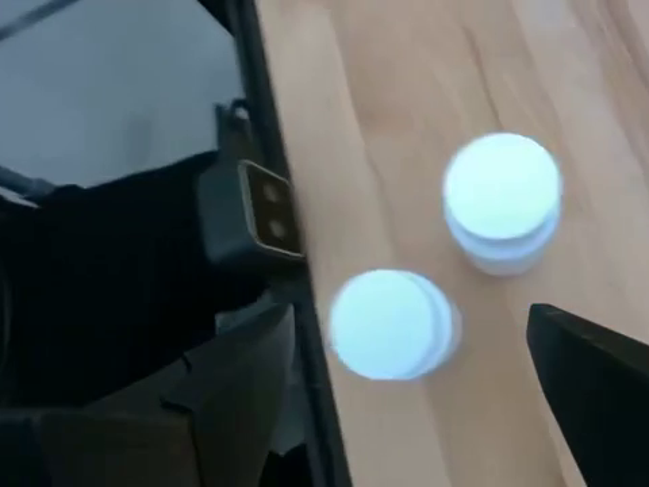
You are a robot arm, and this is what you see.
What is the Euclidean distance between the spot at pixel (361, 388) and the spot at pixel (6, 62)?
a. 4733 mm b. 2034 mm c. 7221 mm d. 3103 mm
b
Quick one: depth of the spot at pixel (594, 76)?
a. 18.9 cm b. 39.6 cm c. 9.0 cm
a
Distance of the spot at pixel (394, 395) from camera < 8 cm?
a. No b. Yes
a
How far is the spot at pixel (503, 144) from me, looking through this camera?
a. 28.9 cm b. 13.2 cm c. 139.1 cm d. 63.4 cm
b
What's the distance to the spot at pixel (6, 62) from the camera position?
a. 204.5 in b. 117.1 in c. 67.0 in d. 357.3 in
c
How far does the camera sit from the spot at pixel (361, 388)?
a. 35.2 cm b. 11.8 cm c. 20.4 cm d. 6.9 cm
c
